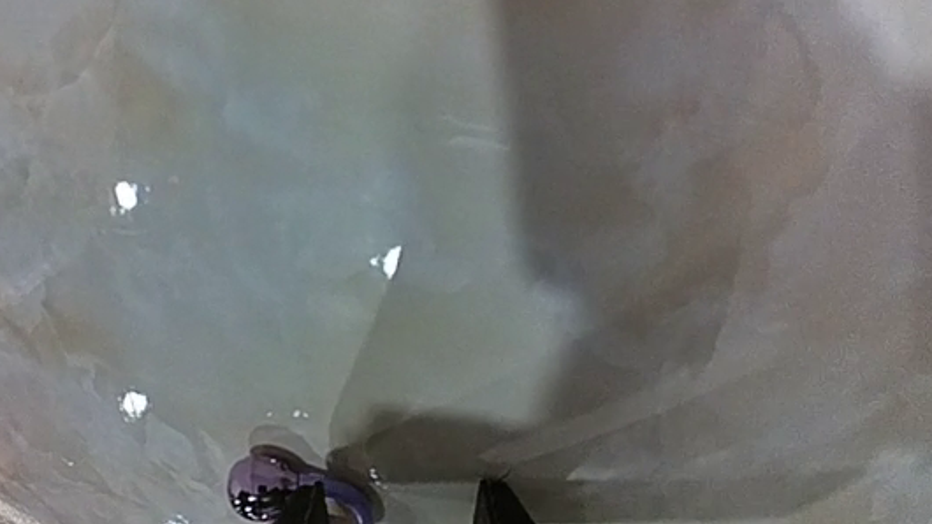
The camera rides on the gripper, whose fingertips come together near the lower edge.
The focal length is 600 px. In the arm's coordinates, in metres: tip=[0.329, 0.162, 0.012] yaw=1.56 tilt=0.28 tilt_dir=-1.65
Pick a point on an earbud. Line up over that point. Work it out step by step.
Earbud: pixel (271, 487)
Where the gripper would land: (408, 488)
Gap right in the image: about -0.025 m
Gap up in the image: about -0.004 m
Image right, in the arm's axes = (cos(yaw), sin(yaw)) = (cos(1.56), sin(1.56)) = (0.011, 1.000)
Image up, in the arm's axes = (-sin(yaw), cos(yaw)) = (-1.000, 0.011)
Move = gap right * image right + gap up * image up = -0.025 * (0.011, 1.000) + (-0.004) * (-1.000, 0.011) = (0.004, -0.025) m
Target = tip + move = (0.329, 0.162) + (0.004, -0.025) = (0.333, 0.137) m
Length of the move = sqrt(0.004^2 + (-0.025)^2) = 0.025 m
Lined up already (within 0.02 m)? 0.025 >= 0.02, so no
